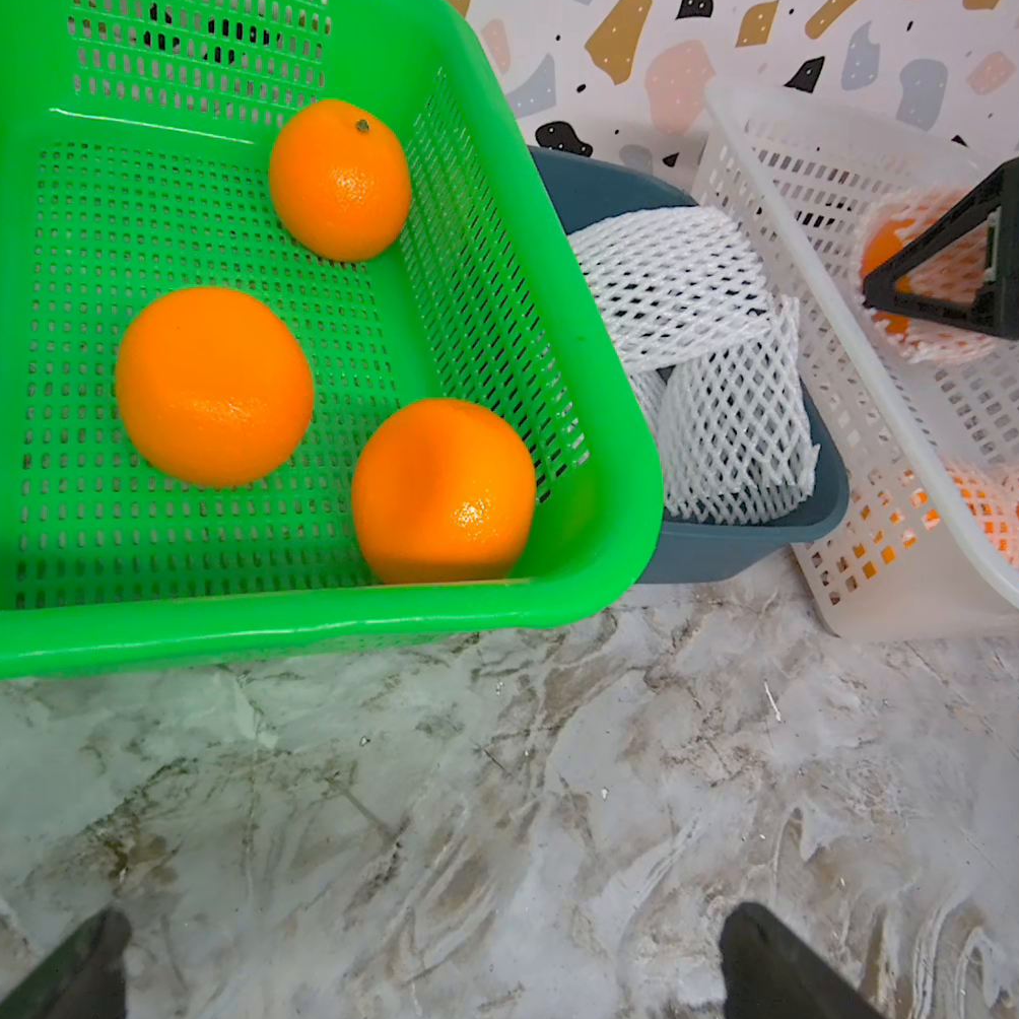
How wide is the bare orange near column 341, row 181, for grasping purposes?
7.3cm.
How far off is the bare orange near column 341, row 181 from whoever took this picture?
33.5cm.
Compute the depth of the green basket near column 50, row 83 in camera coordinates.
34.6cm.
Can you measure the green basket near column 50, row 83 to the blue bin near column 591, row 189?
29.1cm.
